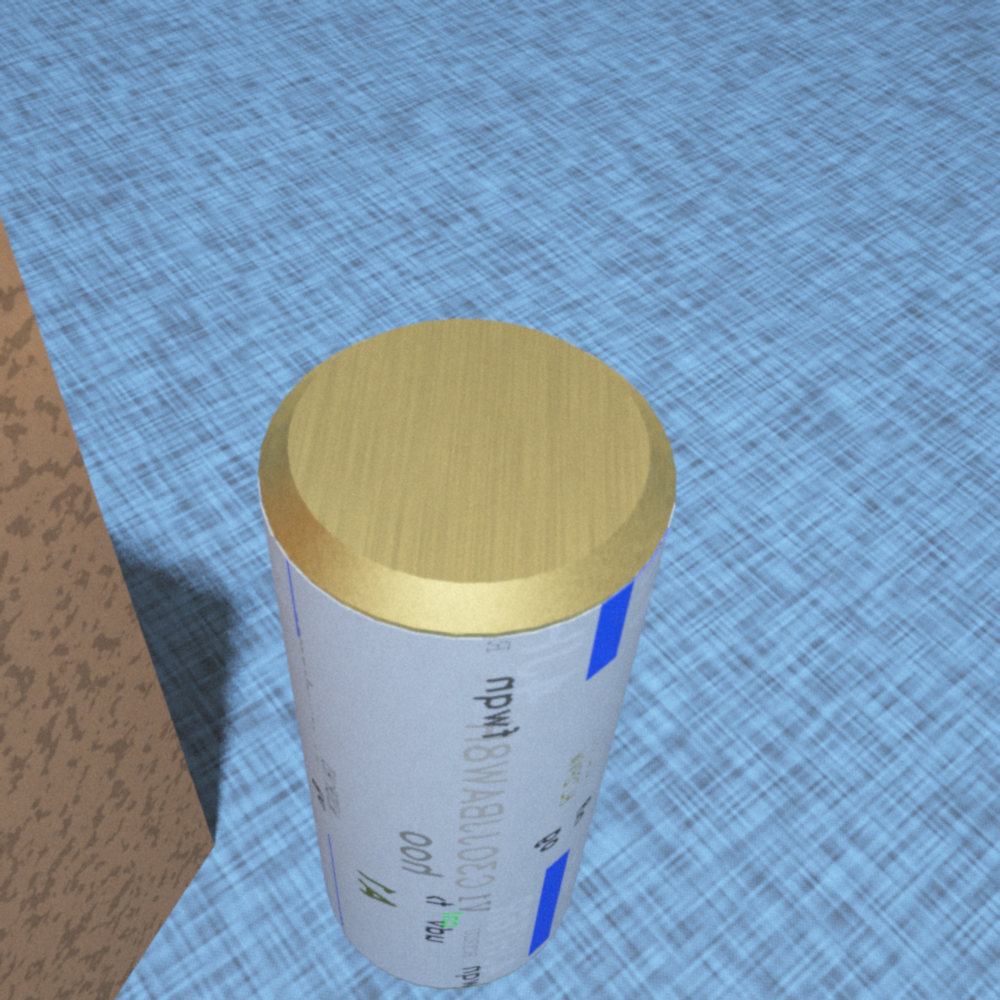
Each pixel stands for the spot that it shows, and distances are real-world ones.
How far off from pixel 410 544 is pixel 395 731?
3.0cm

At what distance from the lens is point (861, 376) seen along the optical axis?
351 mm

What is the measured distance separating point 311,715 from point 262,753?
10.4 cm

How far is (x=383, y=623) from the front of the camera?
128mm

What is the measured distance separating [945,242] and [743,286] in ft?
0.27

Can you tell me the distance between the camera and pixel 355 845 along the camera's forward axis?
0.18m

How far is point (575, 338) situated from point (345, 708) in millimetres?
225

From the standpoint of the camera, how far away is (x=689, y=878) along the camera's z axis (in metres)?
0.24

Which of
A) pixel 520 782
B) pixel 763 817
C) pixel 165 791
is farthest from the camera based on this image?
pixel 763 817

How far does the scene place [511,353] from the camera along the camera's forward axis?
0.15 metres

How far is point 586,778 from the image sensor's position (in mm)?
173

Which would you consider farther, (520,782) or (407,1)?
(407,1)

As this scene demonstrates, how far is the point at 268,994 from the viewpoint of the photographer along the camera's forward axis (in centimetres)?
22.4

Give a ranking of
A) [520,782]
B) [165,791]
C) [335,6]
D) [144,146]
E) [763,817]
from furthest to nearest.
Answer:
[335,6], [144,146], [763,817], [165,791], [520,782]

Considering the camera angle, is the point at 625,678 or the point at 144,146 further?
the point at 144,146

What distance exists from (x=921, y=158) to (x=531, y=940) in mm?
341

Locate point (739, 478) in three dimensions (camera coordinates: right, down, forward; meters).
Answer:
(0.068, -0.006, 0.320)

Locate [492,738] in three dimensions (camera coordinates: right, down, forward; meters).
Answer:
(-0.001, 0.031, 0.146)

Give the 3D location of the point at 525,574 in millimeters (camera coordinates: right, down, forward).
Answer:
(3, 8, 128)

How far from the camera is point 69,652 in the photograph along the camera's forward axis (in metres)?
0.16

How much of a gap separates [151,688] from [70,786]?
2.1cm

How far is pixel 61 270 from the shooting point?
0.36m

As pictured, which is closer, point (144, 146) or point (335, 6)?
point (144, 146)
